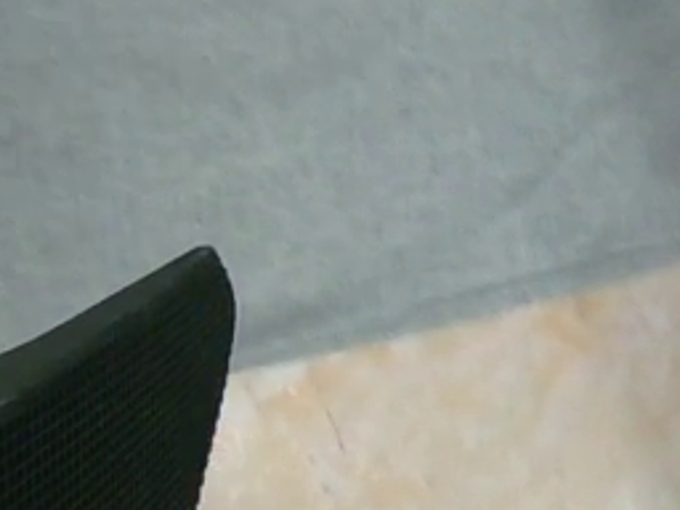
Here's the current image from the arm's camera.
Prompt: distance camera pixel (176,306)
Use a full sentence.
Response: The distance between the lens and pixel (176,306) is 13.4 centimetres.

Prompt: Distance between pixel (176,306) and pixel (617,423) please
Use a full sentence.
Response: The actual distance between pixel (176,306) and pixel (617,423) is close to 37.1 centimetres.

Prompt: Pixel (591,338) is how far from the camera? Use a full sentence.
Response: Measured from the camera, pixel (591,338) is 46.2 centimetres away.

Prompt: Give the depth of pixel (662,25) relative to the camera. Use a full sentence.
Response: Along the camera's viewing axis, pixel (662,25) is 48.0 centimetres out.

Prompt: Nearer to camera: pixel (524,312), or pixel (54,269)? Use a full sentence.
Response: In the comparison between pixel (524,312) and pixel (54,269), the closer to the camera is pixel (54,269).

